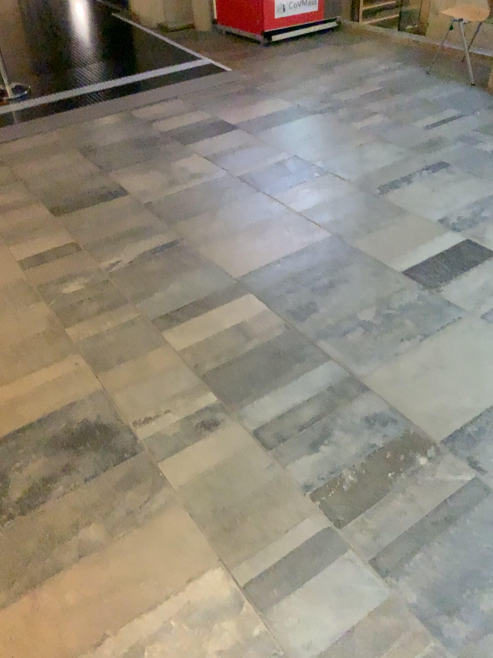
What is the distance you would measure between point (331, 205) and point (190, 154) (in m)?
1.17

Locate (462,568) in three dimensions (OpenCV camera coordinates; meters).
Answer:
(0.56, 0.64, 1.41)

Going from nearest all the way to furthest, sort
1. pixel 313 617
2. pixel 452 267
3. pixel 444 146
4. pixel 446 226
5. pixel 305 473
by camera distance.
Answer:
pixel 313 617 → pixel 305 473 → pixel 452 267 → pixel 446 226 → pixel 444 146

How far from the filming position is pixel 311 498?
1.59 metres

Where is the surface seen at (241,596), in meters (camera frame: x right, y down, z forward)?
(-0.01, 0.70, 1.39)

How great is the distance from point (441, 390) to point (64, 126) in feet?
11.7

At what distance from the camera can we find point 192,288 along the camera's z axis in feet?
8.04

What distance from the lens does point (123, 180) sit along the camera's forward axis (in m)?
3.37

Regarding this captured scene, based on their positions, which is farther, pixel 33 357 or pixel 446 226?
pixel 446 226

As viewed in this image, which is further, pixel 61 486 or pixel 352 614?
pixel 61 486

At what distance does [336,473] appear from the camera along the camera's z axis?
1.66 m

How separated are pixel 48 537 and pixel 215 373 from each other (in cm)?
78

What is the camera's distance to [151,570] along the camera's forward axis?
145 centimetres

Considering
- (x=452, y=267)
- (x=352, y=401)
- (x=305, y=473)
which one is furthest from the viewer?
(x=452, y=267)

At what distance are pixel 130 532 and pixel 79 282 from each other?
1330 millimetres

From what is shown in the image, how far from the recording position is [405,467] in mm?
1656

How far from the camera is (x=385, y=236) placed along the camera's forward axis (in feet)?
8.84

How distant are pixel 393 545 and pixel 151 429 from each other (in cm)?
83

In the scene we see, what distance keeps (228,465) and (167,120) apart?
3.22 m

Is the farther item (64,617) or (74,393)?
(74,393)

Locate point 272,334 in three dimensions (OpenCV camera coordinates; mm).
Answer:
(107, 48, 2172)

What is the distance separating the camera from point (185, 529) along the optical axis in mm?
1538

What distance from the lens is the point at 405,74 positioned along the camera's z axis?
4824 millimetres
